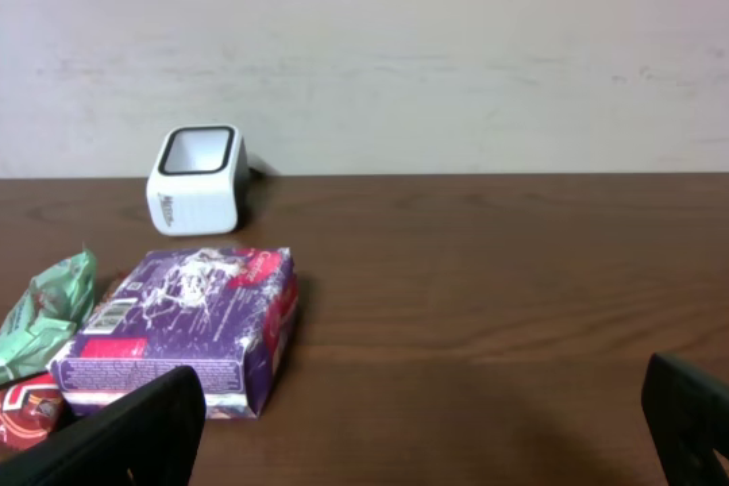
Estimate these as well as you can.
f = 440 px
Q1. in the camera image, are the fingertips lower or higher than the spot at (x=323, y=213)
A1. lower

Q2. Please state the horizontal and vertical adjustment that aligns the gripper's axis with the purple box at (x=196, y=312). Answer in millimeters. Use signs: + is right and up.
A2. (-138, -85)

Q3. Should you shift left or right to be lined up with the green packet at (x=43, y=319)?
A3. left

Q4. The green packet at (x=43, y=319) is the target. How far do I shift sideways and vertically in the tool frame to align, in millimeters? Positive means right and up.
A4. (-251, -99)

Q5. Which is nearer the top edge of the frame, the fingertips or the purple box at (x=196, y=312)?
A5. the purple box at (x=196, y=312)

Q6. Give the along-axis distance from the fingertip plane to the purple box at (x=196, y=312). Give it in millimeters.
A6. 160

